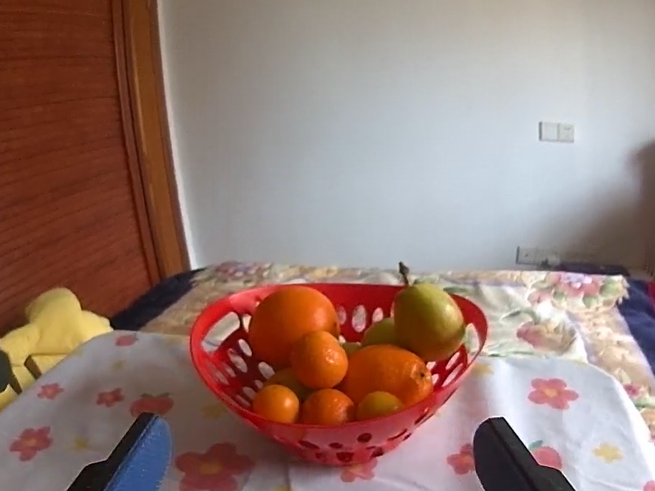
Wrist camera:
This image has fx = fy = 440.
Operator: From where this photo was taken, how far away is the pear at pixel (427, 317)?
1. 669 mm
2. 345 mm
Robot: 2
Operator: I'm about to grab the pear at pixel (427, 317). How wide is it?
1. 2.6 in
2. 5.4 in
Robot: 1
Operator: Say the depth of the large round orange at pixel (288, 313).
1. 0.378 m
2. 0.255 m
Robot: 1
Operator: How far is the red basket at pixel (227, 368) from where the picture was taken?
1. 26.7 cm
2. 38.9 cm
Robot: 2
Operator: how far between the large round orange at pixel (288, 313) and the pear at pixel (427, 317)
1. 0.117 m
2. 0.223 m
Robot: 1
